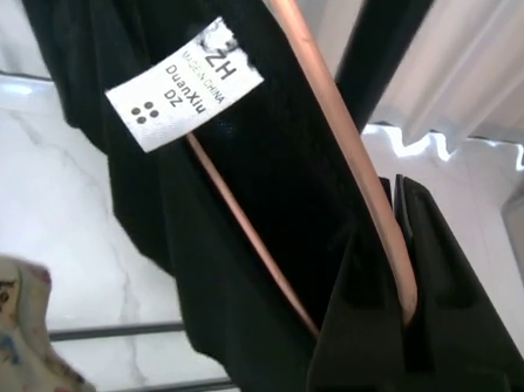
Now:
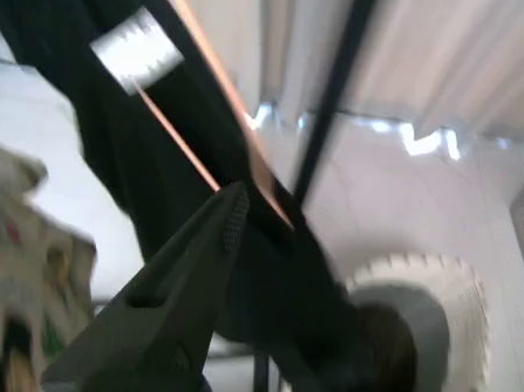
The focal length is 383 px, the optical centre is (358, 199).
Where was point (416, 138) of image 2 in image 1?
[405, 141]
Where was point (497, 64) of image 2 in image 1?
[489, 65]
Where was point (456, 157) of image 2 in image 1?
[446, 158]
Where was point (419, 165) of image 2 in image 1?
[408, 168]
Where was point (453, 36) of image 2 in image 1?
[444, 36]
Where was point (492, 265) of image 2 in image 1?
[486, 271]
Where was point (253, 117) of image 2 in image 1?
hidden
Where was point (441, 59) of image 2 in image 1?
[431, 59]
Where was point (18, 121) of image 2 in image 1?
out of view
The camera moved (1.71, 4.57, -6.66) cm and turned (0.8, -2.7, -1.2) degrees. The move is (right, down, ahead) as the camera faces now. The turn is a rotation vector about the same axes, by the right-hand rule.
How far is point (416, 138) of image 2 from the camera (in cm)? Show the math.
Same point in image 1: (405, 141)
Lens distortion: small
Without the rotation = (405, 141) rotated by (-0.8, 2.7, 1.2) degrees = (424, 147)
Shift in y = 147 − 138 = 9 px, too small to triangulate
Estimated depth ≈ 146.4 cm
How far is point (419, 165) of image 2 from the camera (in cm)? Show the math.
Same point in image 1: (408, 168)
Lens distortion: small
Without the rotation = (408, 168) rotated by (-0.8, 2.7, 1.2) degrees = (427, 174)
Shift in y = 174 − 165 = 9 px, too small to triangulate
Estimated depth ≈ 142.0 cm
